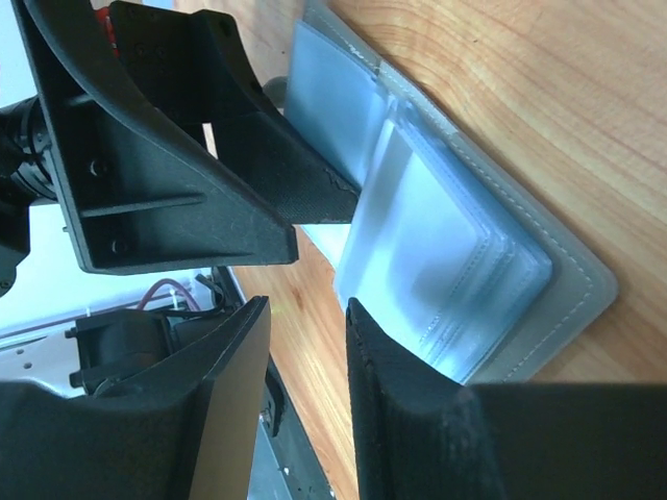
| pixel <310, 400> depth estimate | 31.9 cm. |
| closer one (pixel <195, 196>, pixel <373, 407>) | Pixel <373, 407>. |
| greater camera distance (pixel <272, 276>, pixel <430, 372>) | Pixel <272, 276>. |
